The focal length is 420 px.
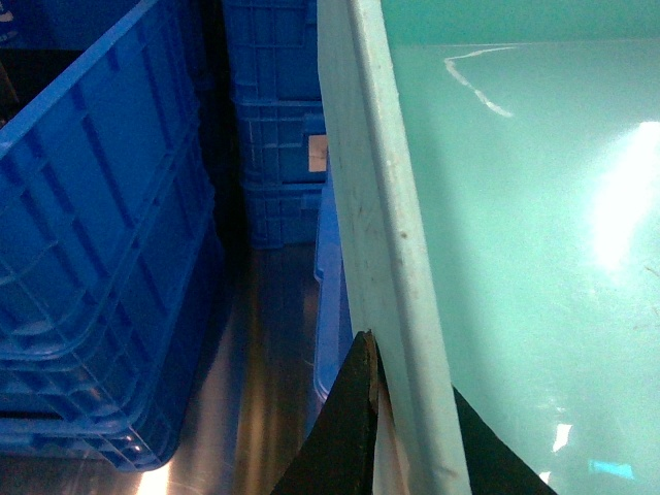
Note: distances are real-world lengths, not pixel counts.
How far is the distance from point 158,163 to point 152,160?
1.7cm

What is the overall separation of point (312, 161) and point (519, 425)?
0.586 metres

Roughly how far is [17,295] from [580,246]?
0.335m

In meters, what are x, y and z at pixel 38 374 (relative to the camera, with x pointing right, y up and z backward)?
(-0.259, -0.100, -0.358)

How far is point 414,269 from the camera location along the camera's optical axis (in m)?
0.061

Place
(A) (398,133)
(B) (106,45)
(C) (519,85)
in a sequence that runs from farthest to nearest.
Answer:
(B) (106,45) → (C) (519,85) → (A) (398,133)

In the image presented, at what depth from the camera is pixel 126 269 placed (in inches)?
16.23

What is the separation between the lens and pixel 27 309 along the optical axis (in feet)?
0.973

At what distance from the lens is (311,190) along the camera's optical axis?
2.379 ft

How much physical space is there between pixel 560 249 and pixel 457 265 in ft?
0.139

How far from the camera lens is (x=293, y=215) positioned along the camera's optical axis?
0.767 meters

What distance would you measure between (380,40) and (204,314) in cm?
66.3

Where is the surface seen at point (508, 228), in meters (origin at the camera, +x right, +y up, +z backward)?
(0.063, 0.011, -0.161)

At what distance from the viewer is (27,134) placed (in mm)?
263

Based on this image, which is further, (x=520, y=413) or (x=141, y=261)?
(x=141, y=261)

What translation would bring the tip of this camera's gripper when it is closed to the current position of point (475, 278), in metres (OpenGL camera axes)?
(0.040, 0.015, -0.053)

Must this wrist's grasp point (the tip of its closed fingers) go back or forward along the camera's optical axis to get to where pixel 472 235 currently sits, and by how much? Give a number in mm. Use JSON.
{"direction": "forward", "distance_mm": 58}

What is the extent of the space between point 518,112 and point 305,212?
61.2 cm

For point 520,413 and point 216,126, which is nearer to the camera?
point 520,413

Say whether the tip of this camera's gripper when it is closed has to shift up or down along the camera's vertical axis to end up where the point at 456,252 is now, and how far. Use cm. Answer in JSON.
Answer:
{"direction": "up", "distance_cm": 2.5}

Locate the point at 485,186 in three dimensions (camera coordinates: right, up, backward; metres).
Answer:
(0.055, 0.028, -0.164)

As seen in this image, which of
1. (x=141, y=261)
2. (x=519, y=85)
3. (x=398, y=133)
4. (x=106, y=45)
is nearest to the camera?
(x=398, y=133)

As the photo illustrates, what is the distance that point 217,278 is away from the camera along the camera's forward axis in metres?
0.748

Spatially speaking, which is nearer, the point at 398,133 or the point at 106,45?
the point at 398,133

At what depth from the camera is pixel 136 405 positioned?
1.470 feet

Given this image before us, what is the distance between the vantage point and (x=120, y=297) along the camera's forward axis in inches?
15.69

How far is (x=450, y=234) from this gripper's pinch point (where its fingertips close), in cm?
7.2
